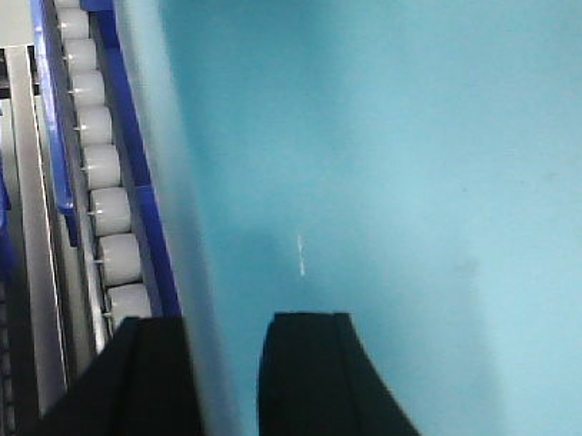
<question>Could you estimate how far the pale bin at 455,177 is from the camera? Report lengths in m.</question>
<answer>0.21 m</answer>
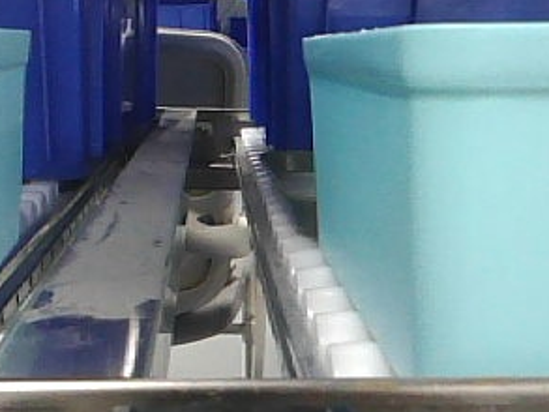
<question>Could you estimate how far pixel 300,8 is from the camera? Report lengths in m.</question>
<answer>0.67 m</answer>
